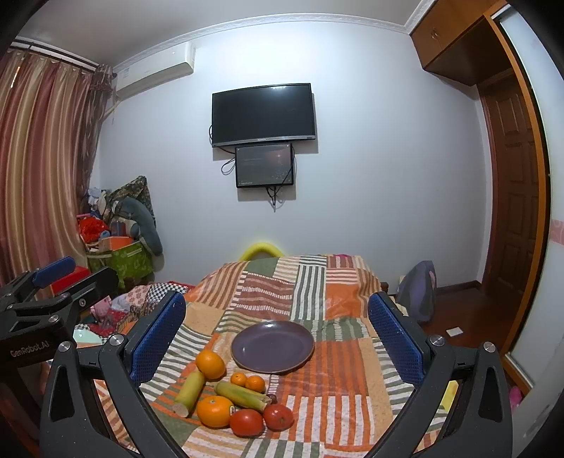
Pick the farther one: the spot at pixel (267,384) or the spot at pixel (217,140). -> the spot at pixel (217,140)
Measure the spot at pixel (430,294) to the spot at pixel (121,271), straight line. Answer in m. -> 2.24 m
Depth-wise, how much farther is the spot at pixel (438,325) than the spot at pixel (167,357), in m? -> 0.75 m
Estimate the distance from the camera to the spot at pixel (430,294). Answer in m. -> 1.23 m
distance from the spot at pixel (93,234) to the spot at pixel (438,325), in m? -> 2.73 m
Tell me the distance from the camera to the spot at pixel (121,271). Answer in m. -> 1.29 m
